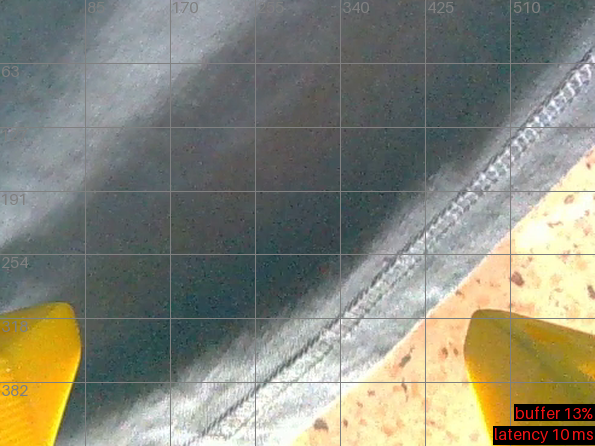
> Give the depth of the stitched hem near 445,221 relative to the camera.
10.6cm
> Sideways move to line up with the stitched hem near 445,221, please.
3.9cm to the right
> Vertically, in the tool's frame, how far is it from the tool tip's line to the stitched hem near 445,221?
1.2cm up
